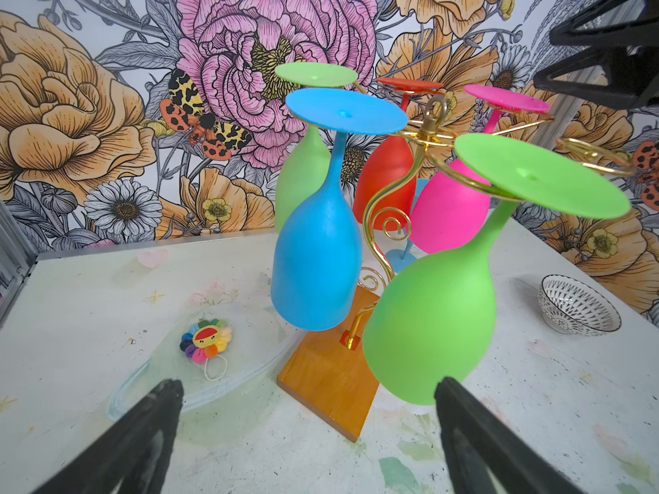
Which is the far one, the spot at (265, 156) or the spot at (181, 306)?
the spot at (265, 156)
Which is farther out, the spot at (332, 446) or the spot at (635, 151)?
the spot at (635, 151)
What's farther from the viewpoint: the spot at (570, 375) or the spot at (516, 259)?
the spot at (516, 259)
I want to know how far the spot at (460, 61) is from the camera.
approx. 0.574 metres
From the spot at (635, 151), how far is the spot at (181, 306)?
approx. 0.962 metres
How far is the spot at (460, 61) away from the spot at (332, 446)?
approx. 0.674 metres
